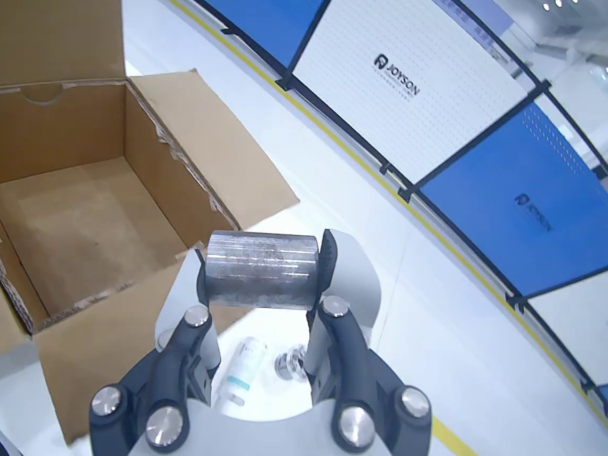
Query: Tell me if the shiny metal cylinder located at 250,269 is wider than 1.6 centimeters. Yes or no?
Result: yes
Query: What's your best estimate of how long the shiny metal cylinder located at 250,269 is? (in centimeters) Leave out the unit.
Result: 4.7
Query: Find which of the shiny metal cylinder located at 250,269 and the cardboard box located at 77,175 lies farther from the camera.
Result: cardboard box
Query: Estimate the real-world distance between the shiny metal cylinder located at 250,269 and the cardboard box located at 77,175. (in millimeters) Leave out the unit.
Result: 463
